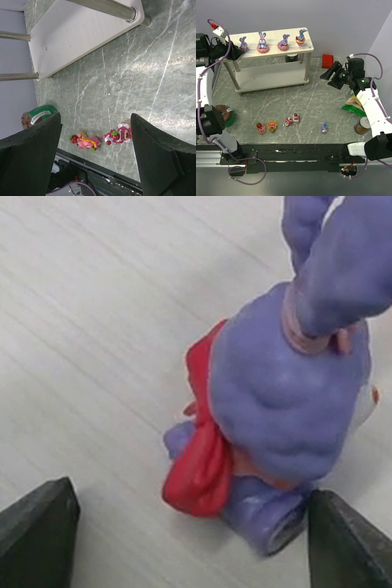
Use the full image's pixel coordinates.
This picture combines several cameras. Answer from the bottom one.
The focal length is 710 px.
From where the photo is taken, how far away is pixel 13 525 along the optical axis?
0.385 feet

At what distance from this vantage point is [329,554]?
0.12 metres

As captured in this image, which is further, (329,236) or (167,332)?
(167,332)

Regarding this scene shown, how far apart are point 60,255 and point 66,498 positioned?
2.98 inches

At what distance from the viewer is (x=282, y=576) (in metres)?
0.15

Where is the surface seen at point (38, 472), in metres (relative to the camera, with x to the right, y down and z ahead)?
(-0.035, 0.018, 0.160)

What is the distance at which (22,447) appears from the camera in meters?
0.16

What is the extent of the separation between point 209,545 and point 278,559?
1.5cm

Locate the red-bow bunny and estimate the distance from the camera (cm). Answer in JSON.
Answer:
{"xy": [298, 372], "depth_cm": 11.4}

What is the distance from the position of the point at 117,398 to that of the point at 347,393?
6.8 cm

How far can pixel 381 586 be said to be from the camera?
0.09m

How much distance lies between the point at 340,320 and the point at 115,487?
7.7 centimetres

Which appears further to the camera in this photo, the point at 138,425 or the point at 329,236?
the point at 138,425

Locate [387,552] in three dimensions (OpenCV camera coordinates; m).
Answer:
(0.029, 0.024, 0.104)

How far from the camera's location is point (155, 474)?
0.525 ft

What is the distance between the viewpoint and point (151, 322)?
0.18 m

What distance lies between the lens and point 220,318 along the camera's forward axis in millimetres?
184
